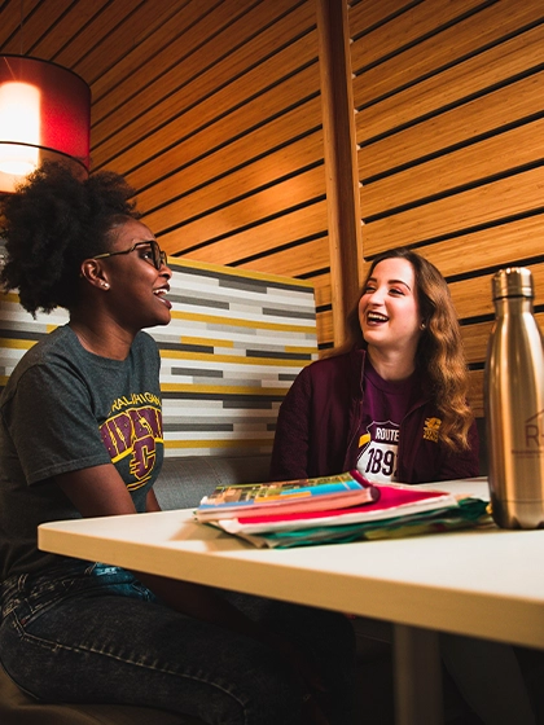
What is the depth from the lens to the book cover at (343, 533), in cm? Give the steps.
Opposite edges: (253, 545), (489, 508)
Real size across the line of sight ≈ 27.1 cm
Size in pixels = √((489 − 253)² + (545 − 508)²) = 239 px
Focal length ≈ 710 px
Depth = focal length × real size / size in pixels = 710 × 27.1 / 239 = 80.5 cm
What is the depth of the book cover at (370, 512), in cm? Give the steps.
Opposite edges: (223, 530), (447, 492)
Real size across the line of sight ≈ 26.1 cm
Size in pixels = √((447 − 223)² + (530 − 492)²) = 227 px
Depth = focal length × real size / size in pixels = 710 × 26.1 / 227 = 81.6 cm
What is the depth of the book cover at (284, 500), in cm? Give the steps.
Opposite edges: (195, 510), (375, 490)
Real size across the line of sight ≈ 22.8 cm
Size in pixels = √((375 − 195)² + (510 − 490)²) = 181 px
Depth = focal length × real size / size in pixels = 710 × 22.8 / 181 = 89.4 cm
